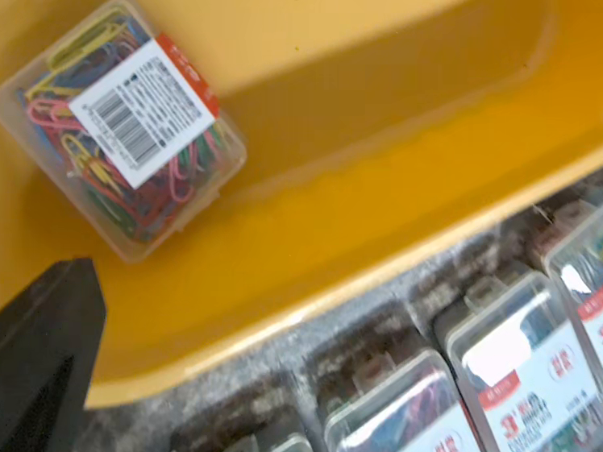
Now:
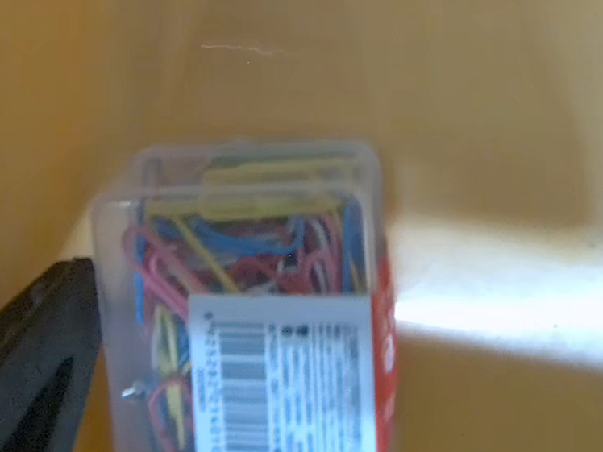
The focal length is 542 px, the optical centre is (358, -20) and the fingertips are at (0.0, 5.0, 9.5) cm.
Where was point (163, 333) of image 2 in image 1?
[70, 143]
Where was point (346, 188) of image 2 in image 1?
[122, 14]
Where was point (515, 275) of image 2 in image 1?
[261, 31]
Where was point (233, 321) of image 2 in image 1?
[98, 99]
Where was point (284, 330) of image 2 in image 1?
[125, 84]
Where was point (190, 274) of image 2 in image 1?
[67, 101]
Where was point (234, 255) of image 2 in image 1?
[84, 80]
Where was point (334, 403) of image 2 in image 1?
[170, 97]
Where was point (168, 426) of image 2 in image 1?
[101, 183]
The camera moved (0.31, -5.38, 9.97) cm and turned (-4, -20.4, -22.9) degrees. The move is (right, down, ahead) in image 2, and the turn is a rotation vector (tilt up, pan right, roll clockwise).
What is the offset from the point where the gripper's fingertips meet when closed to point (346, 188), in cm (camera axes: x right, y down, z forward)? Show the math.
In image 1: (122, 14)
Lens distortion: small
With the camera's turn undone = (122, 14) rotated by (4, 20.4, 22.9) degrees = (336, -75)
Parallax in y = -75 - 188 = -263 px
Pixels from centre = -75 - (-20) = -55 px
Depth = (focal length * move down - pixels from centre * move ahead) / parallax = (542 * (-5.38) - (-55) * 9.97) / (-263) = (-2915.96 - (-548.35)) / (-263) = -2367.61 / (-263) = 9.0 cm
Right of the camera ≈ -0.2 cm
Down from the camera ≈ 3.2 cm
From the fingertips = (right, down, depth) - fingertips = (-0.2, 3.2, 9.0) - (0.0, 5.0, 9.5) = (-0.2, -1.8, -0.5) cm
Between the fingers? no
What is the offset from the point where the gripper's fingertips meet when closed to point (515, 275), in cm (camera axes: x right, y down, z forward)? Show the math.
In image 1: (261, 31)
Lens distortion: small
With the camera's turn undone = (261, 31) rotated by (4, 20.4, 22.9) degrees = (446, -10)
Parallax in y = -10 - 275 = -285 px
Pixels from centre = -10 - (-20) = 10 px
Depth = (focal length * move down - pixels from centre * move ahead) / parallax = (542 * (-5.38) - 10 * 9.97) / (-285) = (-2915.96 - 99.7) / (-285) = -3015.66 / (-285) = 10.6 cm
Right of the camera ≈ 3.1 cm
Down from the camera ≈ 5.4 cm
From the fingertips = (right, down, depth) - fingertips = (3.1, 5.4, 10.6) - (0.0, 5.0, 9.5) = (3.1, 0.4, 1.1) cm
Between the fingers? maybe
